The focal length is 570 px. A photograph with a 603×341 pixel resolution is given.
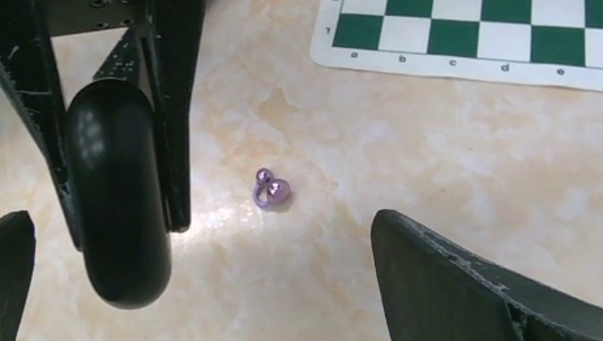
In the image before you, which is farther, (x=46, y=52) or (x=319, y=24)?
(x=319, y=24)

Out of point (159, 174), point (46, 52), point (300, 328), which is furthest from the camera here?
point (300, 328)

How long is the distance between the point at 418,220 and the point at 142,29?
275 mm

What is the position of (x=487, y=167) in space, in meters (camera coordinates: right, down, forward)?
(0.126, -0.002, 0.412)

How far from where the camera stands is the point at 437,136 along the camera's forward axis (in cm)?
42.6

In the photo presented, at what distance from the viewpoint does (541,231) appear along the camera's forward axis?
388 millimetres

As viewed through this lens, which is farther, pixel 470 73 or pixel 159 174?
pixel 470 73

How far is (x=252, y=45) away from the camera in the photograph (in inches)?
18.93

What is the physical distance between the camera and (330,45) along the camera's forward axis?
471 millimetres

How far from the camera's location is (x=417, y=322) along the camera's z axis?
0.124m

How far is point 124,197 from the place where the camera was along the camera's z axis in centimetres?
14.6

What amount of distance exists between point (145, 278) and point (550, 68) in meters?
0.379

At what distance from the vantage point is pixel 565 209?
39.4cm

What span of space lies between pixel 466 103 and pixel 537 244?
0.113m

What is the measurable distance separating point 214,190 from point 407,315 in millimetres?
305

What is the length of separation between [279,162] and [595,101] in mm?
227

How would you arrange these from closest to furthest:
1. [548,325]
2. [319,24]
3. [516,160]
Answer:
1. [548,325]
2. [516,160]
3. [319,24]

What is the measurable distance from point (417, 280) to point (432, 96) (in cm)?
33.6

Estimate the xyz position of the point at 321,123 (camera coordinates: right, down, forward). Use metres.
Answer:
(0.014, -0.036, 0.439)

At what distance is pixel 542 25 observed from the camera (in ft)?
1.514

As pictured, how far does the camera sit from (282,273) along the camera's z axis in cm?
38.7

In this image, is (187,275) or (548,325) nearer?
(548,325)

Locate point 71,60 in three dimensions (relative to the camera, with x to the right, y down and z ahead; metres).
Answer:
(-0.212, -0.101, 0.492)
